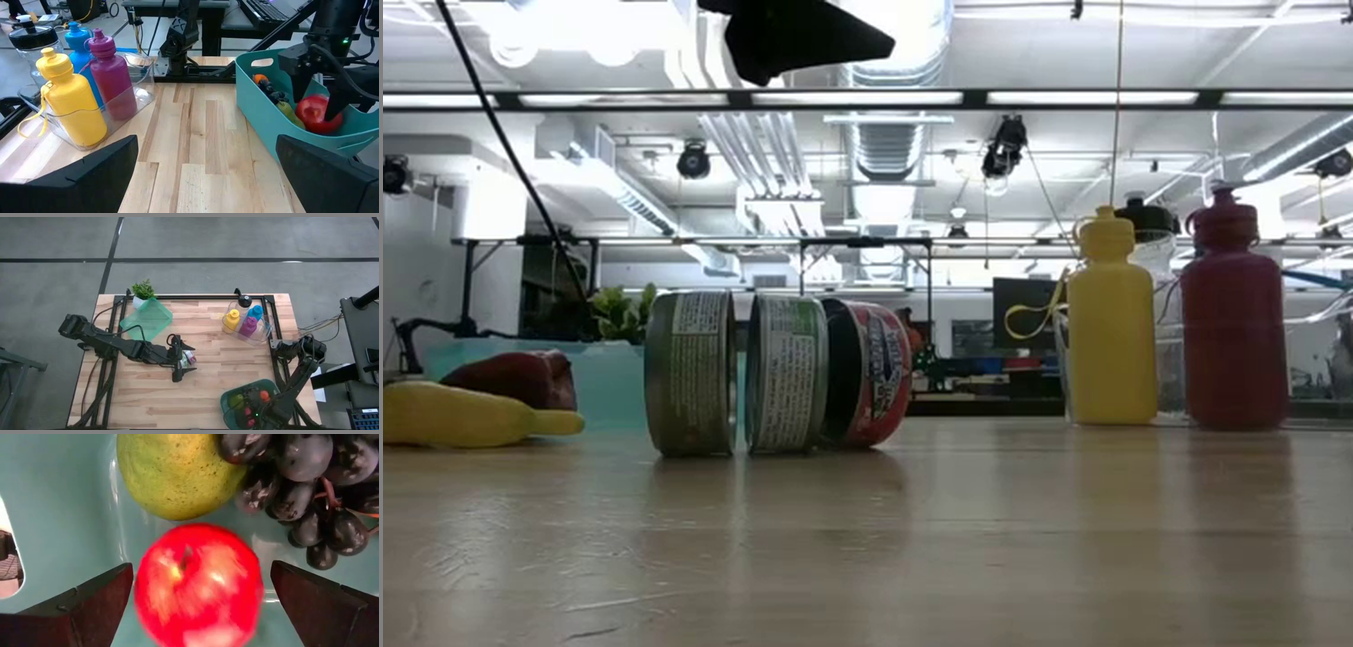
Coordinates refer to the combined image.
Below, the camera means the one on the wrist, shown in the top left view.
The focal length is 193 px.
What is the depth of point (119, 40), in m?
3.135
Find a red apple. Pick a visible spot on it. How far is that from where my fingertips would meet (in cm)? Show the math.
Where the fingertips would meet: at (208, 141), depth: about 11.0 cm
Red apple: at (318, 112), depth: about 36.4 cm
Forward = object depth - fingertip depth = 36.4 - 11.0 = 25.4 cm
Right of the fingertips: about 23.4 cm
Down from the fingertips: about -1.1 cm
Distance = sqrt(forward^2 + right^2 + down^2) = sqrt(25.4^2 + 23.4^2 + (-1.1)^2) = 34.6 cm
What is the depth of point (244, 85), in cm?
40.6
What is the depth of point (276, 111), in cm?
32.1
